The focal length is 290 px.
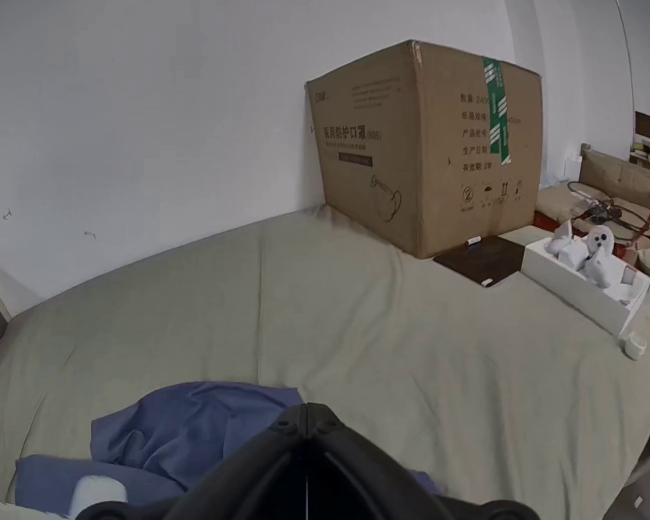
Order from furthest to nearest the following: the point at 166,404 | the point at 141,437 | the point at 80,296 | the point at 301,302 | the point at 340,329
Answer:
the point at 80,296 → the point at 301,302 → the point at 340,329 → the point at 166,404 → the point at 141,437

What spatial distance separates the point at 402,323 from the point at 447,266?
0.235 metres

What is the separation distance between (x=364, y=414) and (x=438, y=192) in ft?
1.664

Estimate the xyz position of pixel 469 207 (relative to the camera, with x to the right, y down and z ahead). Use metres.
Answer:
(0.371, -0.140, 0.677)

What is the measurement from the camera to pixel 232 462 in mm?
62

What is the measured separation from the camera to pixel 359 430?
30.9 cm

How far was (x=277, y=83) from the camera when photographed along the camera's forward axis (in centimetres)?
93.5

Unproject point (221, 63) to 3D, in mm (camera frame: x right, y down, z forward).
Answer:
(-346, -707, 827)

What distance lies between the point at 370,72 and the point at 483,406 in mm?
730

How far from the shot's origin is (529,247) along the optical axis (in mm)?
549

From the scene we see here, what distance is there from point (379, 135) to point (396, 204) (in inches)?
7.23

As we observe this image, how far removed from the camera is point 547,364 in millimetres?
342

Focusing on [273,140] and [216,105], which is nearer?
[216,105]

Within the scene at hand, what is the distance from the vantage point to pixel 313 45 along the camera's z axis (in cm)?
91.9

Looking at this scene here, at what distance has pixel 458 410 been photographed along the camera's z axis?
311mm

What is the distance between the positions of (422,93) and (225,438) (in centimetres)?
69.1

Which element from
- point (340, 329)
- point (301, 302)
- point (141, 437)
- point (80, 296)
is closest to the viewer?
point (141, 437)

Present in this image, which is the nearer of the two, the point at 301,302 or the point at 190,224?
the point at 301,302

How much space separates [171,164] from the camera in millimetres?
894

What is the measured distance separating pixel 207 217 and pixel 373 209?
0.613 metres

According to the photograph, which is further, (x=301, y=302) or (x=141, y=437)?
(x=301, y=302)

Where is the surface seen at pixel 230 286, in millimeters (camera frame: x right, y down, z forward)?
(-226, 60, 664)

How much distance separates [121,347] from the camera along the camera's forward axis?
491 millimetres
